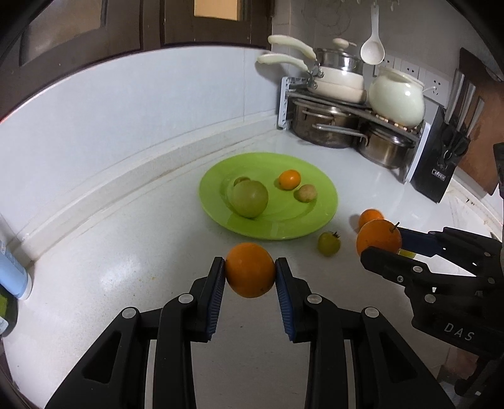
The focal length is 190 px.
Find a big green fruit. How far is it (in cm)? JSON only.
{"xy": [249, 198], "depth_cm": 23.9}
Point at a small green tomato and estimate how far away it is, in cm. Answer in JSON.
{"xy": [328, 242], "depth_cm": 21.4}
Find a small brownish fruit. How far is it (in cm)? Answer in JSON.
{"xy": [305, 192], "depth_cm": 28.1}
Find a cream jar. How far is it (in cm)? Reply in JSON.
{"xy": [396, 96], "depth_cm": 26.7}
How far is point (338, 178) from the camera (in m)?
0.358
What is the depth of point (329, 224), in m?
0.267
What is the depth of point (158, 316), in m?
0.069
